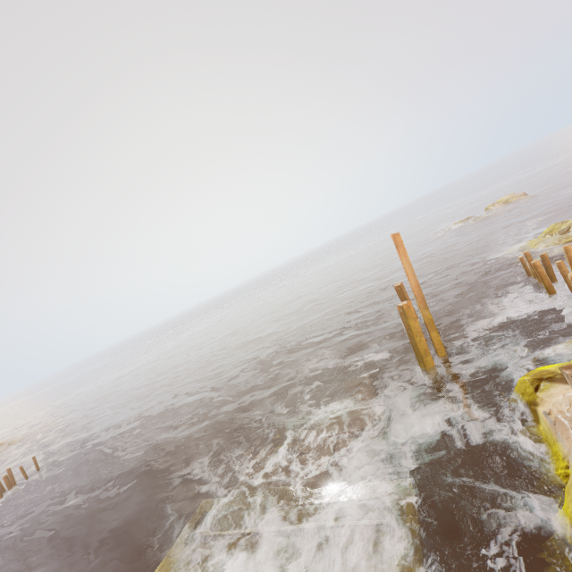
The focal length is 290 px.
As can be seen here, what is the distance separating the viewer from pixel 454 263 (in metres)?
26.1

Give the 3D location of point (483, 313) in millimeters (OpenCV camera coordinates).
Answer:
(10264, 1413, 14828)

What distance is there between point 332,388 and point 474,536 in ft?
28.8

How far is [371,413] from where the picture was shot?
10367mm

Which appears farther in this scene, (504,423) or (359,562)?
(504,423)

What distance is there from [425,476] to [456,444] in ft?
4.50

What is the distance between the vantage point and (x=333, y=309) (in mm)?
30234

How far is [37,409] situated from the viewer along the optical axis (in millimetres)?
73312

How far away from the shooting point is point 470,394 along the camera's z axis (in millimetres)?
9867

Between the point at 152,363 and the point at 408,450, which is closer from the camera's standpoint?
the point at 408,450

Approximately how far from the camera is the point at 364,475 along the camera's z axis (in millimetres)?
8383

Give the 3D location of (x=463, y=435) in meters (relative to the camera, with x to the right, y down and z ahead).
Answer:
(5.24, 4.42, 8.45)

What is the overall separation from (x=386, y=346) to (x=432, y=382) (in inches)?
231

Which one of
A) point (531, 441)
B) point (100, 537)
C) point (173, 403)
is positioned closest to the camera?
point (531, 441)

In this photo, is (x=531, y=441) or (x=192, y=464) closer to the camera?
(x=531, y=441)

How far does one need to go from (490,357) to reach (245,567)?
1080cm

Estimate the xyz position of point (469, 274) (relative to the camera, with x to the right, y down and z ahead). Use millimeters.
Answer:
(13677, -832, 21297)

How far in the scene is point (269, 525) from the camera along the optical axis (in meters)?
7.61

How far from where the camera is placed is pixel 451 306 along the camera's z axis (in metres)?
17.5

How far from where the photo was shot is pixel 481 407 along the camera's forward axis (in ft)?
29.9

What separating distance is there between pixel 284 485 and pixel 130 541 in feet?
22.4

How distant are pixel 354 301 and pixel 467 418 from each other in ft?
68.0

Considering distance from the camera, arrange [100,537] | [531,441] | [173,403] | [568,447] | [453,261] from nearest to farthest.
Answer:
[568,447], [531,441], [100,537], [173,403], [453,261]
